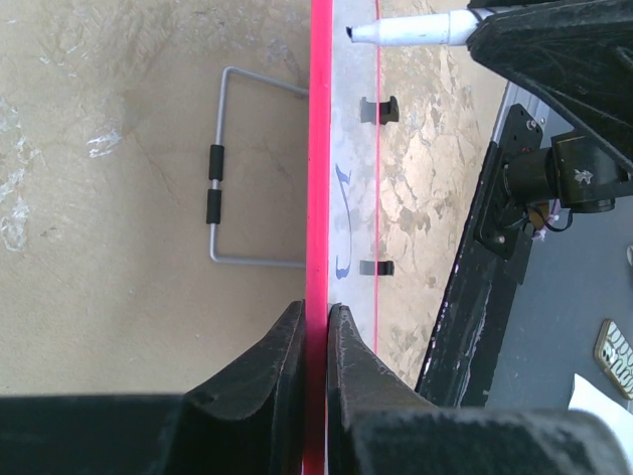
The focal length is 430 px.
The spot at (275, 418) and the spot at (463, 305) differ in depth, and the closer of them is the spot at (275, 418).
The spot at (165, 63) and the spot at (16, 167) differ in depth, and the closer of them is the spot at (16, 167).
In the real scene, the spot at (463, 305) and the spot at (165, 63) are separated by 38.2 centimetres, point to point.
The estimated distance from the spot at (165, 92) to the spot at (275, 418) is 30.4 centimetres.
